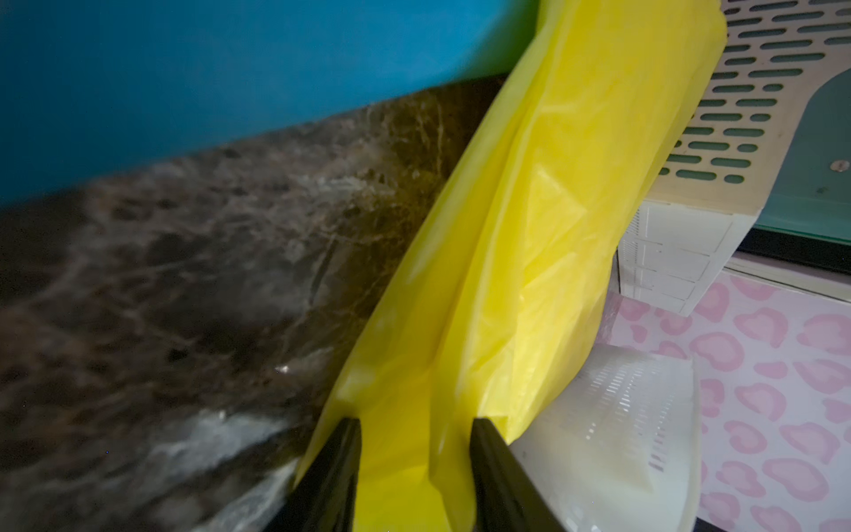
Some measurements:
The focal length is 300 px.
Centering the claw on the low white perforated basket at (607, 453) means moving it 14.1cm right and 12.8cm down.
Along the gripper's pointing direction, the low white perforated basket at (607, 453) lies ahead of the fingertips by 7.5cm.
